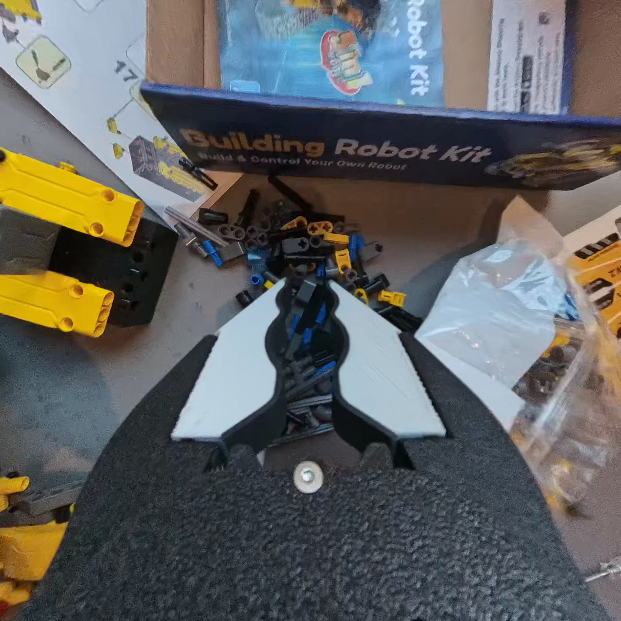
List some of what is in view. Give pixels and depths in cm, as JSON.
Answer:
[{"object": "dark blue kit box", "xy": [336, 148], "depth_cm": 12.2}, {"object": "instruction sheet", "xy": [82, 84], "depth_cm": 14.2}, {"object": "cardboard tray", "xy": [417, 144], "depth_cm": 11.6}]

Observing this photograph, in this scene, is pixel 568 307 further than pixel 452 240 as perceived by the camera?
No

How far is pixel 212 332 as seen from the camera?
0.518 ft

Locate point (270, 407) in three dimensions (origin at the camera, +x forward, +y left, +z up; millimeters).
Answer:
(69, 11, -26)

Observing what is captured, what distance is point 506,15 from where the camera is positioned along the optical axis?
0.155 metres

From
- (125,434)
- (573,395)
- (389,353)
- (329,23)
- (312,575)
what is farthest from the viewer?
(329,23)

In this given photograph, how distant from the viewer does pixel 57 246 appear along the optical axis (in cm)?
12.7

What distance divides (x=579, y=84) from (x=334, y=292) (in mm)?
196

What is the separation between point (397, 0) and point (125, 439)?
243 mm

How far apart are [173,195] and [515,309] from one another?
19.1 centimetres

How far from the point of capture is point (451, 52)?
15.4 cm

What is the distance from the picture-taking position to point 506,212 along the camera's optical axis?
0.480 ft

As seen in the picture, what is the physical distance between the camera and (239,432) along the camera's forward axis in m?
0.064

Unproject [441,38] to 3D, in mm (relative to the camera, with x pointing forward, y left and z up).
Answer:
(152, -76, 158)

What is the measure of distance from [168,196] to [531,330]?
0.650 feet

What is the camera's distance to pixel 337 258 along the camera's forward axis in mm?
153

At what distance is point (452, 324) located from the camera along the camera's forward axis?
120 millimetres

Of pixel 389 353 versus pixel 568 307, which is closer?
pixel 389 353
